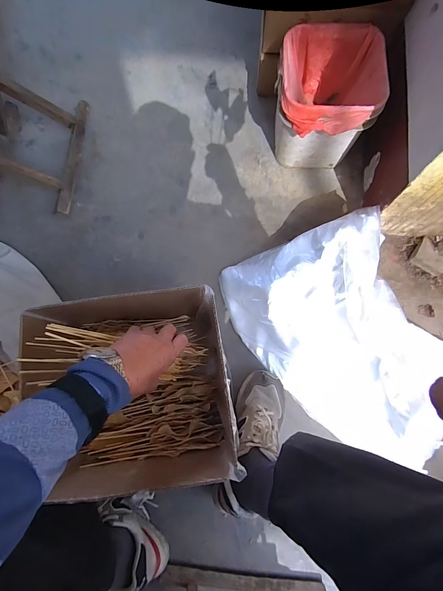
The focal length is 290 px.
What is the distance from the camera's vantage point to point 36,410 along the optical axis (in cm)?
25.1

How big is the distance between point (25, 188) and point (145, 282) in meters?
0.39

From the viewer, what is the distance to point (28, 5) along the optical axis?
0.89 m

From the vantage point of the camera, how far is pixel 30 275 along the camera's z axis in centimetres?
65.5

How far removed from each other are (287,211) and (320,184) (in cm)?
11.2

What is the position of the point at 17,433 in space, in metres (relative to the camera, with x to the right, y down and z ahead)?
(-0.162, 0.109, 0.230)

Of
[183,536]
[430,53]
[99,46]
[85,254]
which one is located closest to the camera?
[430,53]

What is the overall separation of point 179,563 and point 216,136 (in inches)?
38.34

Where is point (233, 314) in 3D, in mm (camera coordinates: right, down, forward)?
(28, 44, 673)

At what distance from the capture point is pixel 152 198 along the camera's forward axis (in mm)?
743

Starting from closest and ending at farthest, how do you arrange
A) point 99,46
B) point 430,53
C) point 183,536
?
1. point 430,53
2. point 183,536
3. point 99,46

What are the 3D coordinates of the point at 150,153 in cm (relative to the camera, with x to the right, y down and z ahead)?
(-18.8, -37.8, 77.1)

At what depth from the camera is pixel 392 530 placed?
29.3cm

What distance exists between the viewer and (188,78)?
820 mm

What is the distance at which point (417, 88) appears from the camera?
21.02 inches

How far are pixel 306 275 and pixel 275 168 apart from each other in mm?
328

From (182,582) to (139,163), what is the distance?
92.5 centimetres

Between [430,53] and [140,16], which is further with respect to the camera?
[140,16]

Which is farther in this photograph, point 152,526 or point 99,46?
point 99,46

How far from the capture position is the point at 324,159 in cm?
70.8

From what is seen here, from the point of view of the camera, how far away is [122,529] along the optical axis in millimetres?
496

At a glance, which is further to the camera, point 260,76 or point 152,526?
point 260,76

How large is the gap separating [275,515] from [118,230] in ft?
2.17
